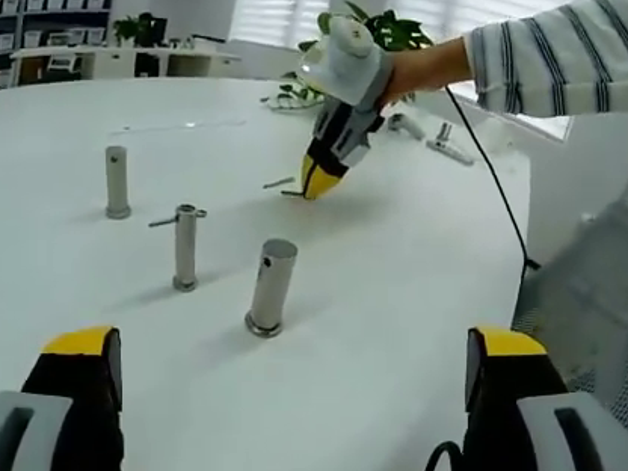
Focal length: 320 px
[request] What distance separates the point at (417,136) from the camera? Round it.
[reply] 92 cm
[request] Less than 18 cm from the camera: is that where the point at (197,275) is? (yes/no)
[reply] no
[request] Would the point at (248,135) be more than 30 cm from the camera in this shot? (yes/no)
[reply] yes
[request] Say how far the point at (166,49) is from the point at (219,64). Round it.
[reply] 62 cm
[request] What's the z-distance of the point at (166,49) from the camera? Round it.
[reply] 265 cm
[request] distance the point at (332,385) and the point at (417,136)
Round it.
[reply] 89 cm
[request] I want to know how far the point at (486,192) is from the camera. Round it.
[reply] 63 cm
[request] What is the direct line distance between the point at (248,135) and the point at (197,275)? Round it.
[reply] 39 cm
